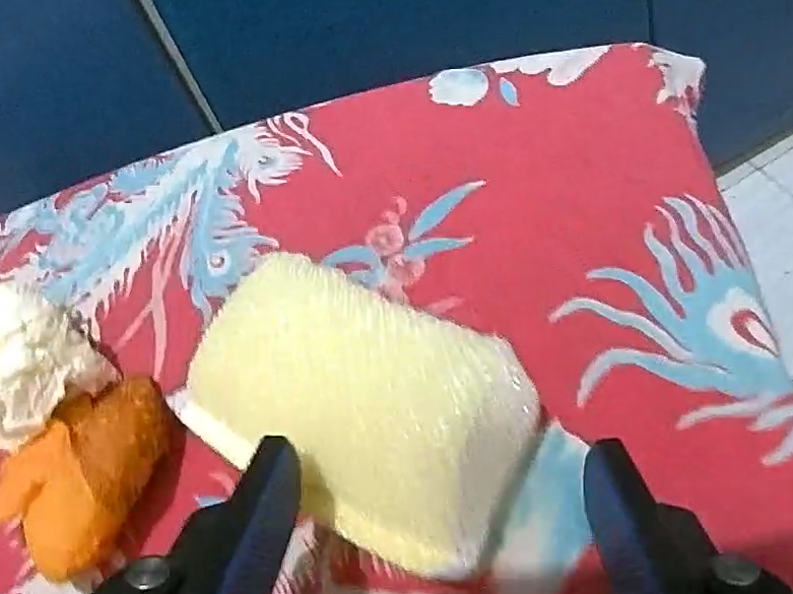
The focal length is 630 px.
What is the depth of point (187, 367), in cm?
17.7
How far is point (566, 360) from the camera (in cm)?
14.6
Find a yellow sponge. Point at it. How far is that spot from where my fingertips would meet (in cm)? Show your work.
Where the fingertips would meet: pixel (449, 463), depth ≈ 12.9 cm
Yellow sponge: pixel (406, 413), depth ≈ 12.3 cm
Forward = object depth - fingertip depth = 12.3 - 12.9 = -0.6 cm
Right of the fingertips ≈ -0.9 cm
Down from the fingertips ≈ -1.2 cm
Straight-line distance = sqrt(forward^2 + right^2 + down^2) = sqrt((-0.6)^2 + (-0.9)^2 + (-1.2)^2) = 1.6 cm
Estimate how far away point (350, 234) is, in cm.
19.3
